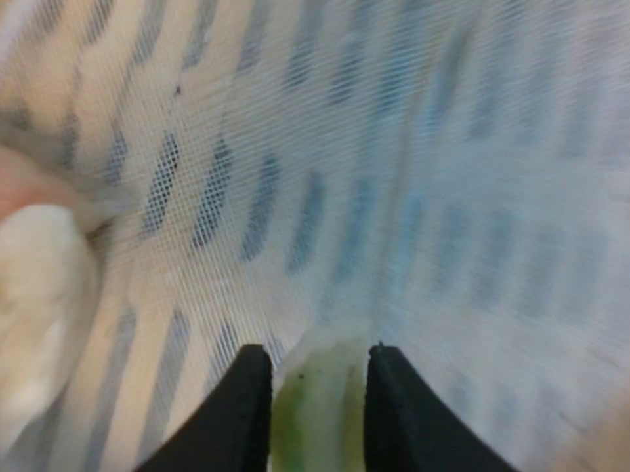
1. What distance is the greenish dumpling seen at 314,400 from the camera at? Tell me briefly.
The depth of the greenish dumpling seen at 314,400 is 5.6 inches.
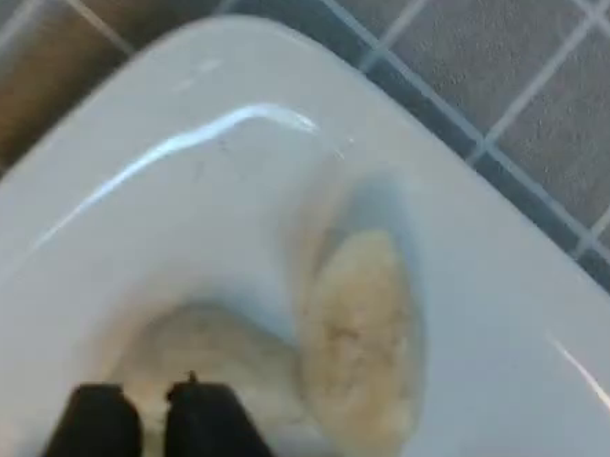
2. What distance is point 148,307 from the camera at? Tell me briefly.
The depth of point 148,307 is 12.7 inches.
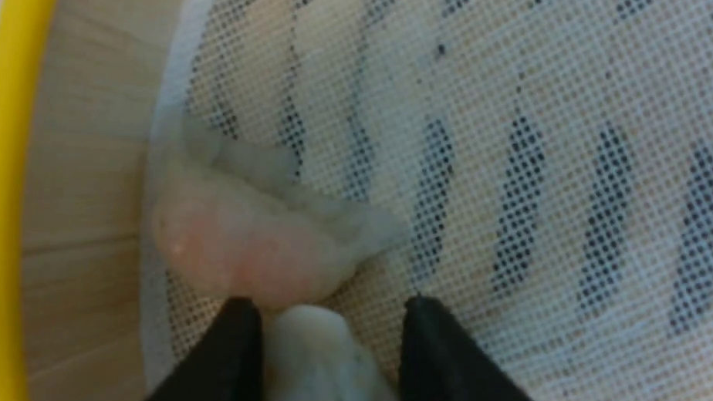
3. What distance is the pinkish dumpling seen at 246,242 from the camera at? Tell me briefly.
The depth of the pinkish dumpling seen at 246,242 is 4.5 inches.
